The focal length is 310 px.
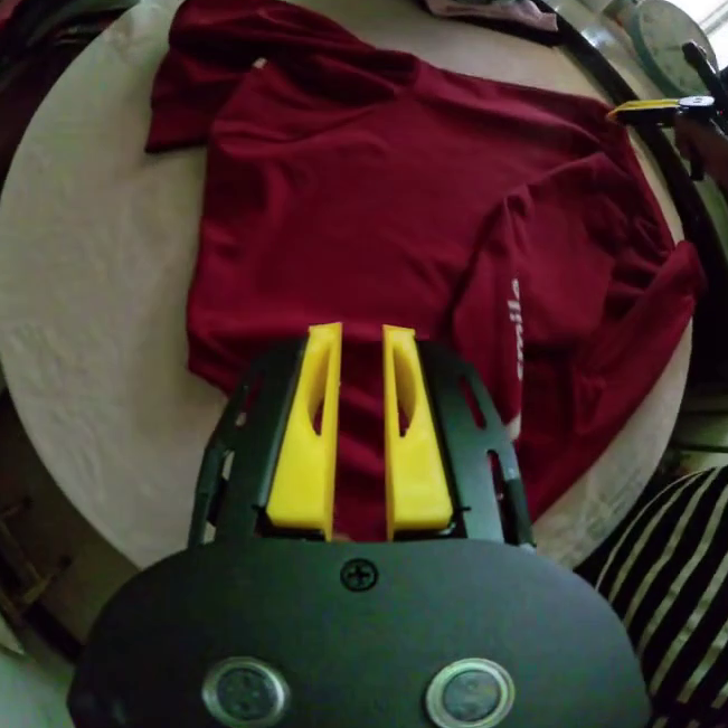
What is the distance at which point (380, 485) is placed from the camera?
0.709ft

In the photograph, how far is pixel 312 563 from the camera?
51 millimetres

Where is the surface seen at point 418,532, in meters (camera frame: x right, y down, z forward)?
(0.012, 0.038, 0.065)

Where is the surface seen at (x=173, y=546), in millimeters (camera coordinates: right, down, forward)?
(-139, 138, 188)

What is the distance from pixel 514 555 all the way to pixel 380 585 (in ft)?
0.084

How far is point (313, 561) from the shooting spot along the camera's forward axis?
5.1 centimetres

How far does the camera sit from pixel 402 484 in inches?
2.79

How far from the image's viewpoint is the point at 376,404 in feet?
0.692

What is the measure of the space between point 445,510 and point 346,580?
0.090 feet

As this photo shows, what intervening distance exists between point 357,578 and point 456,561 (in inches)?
0.73

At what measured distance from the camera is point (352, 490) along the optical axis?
0.708 feet

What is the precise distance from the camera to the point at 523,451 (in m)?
0.238

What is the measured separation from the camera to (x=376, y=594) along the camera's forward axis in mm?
47

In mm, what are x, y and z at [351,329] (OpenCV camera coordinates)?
(-8, -23, 208)

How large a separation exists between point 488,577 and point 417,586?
0.013 meters

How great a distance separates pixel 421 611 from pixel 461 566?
0.011 metres

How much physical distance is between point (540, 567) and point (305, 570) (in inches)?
1.72

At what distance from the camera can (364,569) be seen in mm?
52
